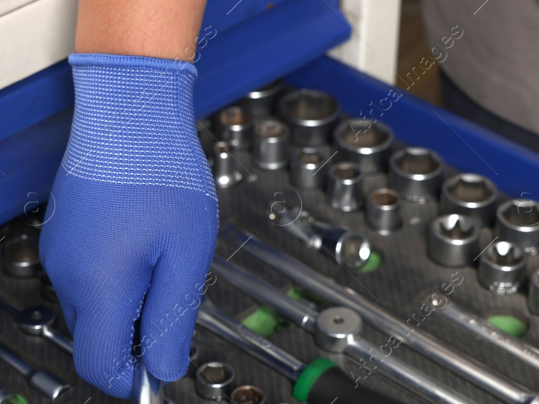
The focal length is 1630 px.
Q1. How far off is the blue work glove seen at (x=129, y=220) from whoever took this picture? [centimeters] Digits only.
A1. 77.3

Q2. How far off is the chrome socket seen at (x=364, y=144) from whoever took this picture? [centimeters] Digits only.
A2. 95.1

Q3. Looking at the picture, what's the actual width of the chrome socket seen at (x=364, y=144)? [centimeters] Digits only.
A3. 2.8

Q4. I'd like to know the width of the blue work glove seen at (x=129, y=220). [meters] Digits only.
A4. 0.081

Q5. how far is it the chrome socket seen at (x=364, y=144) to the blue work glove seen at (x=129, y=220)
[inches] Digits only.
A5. 9.1

